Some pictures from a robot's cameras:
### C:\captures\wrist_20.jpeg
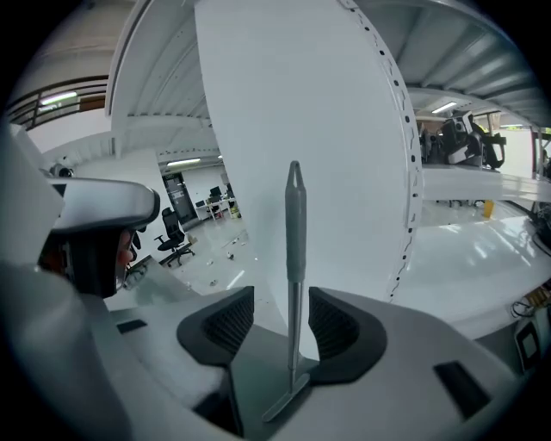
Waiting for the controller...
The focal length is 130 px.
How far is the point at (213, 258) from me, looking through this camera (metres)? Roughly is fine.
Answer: 2.23
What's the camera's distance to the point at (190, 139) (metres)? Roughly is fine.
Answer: 2.75
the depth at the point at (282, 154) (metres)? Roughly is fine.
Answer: 0.14
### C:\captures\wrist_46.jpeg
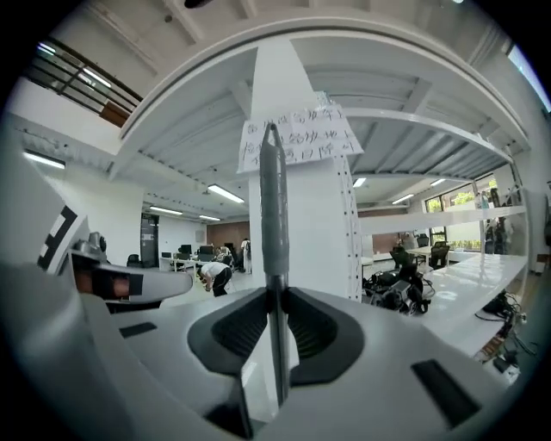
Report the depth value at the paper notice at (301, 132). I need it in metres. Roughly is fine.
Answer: 0.28
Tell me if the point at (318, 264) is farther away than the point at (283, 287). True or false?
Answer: True
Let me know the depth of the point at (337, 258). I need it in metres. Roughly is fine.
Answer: 0.25
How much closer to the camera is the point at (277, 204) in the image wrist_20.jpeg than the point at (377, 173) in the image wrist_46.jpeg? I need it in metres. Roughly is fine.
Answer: 0.65
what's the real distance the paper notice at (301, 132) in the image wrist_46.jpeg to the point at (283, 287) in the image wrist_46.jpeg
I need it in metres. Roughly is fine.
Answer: 0.34
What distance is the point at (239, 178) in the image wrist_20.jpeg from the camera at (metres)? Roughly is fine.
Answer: 0.18
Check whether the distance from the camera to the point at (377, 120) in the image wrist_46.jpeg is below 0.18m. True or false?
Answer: False
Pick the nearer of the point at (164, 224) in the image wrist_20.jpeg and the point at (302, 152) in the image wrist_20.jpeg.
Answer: point at (302, 152) in the image wrist_20.jpeg
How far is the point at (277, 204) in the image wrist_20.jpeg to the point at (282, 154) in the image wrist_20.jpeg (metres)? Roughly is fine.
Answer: 0.06
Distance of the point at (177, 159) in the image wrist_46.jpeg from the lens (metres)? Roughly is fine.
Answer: 1.82
